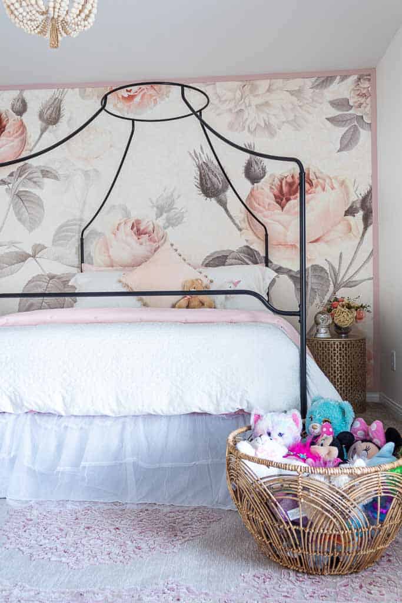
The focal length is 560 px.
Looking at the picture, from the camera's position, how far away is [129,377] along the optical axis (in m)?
2.03

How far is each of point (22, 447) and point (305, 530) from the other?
1138 millimetres

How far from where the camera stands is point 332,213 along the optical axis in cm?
389

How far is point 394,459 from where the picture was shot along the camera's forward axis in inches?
64.0

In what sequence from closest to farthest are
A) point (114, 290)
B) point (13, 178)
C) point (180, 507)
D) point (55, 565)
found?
point (55, 565)
point (180, 507)
point (114, 290)
point (13, 178)

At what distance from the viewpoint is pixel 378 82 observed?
3756mm

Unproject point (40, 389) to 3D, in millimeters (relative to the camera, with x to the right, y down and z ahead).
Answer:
(-589, 324, 2045)

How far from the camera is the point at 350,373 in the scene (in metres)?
3.44

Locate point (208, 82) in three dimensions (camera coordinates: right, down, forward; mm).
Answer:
(54, -1555, 3939)

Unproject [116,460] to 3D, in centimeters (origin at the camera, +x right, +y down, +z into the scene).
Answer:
(-32, 59, 208)

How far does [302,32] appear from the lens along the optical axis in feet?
10.8

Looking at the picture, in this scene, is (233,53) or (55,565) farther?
(233,53)

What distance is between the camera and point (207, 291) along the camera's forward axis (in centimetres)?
228

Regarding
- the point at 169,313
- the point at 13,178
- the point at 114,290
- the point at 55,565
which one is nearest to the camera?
the point at 55,565

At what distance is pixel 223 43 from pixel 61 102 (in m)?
1.31

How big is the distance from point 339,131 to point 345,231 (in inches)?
27.4

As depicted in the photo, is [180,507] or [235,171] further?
[235,171]

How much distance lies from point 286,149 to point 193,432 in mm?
2475

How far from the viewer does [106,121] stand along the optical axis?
400cm

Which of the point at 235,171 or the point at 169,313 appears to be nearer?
the point at 169,313

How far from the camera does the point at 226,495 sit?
2.03m

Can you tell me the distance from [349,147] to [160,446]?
2691 mm

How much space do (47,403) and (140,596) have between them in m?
0.82
